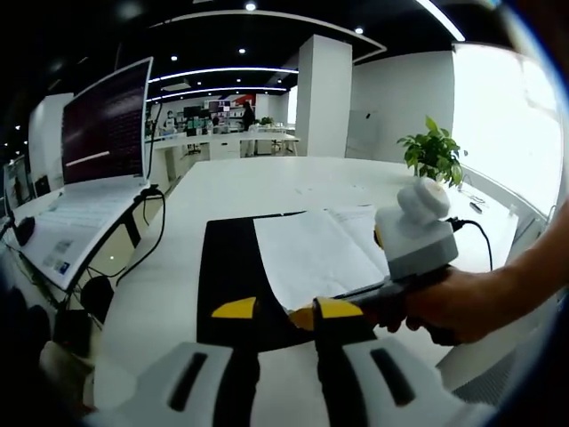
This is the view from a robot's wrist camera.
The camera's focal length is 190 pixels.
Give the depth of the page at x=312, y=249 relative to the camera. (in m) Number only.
0.34
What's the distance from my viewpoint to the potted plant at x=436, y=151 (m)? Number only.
0.67
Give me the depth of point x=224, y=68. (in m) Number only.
3.66
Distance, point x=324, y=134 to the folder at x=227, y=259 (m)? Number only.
2.95
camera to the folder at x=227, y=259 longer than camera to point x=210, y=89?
no
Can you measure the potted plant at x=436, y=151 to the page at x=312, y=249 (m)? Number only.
0.85
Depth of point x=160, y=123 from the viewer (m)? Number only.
4.49
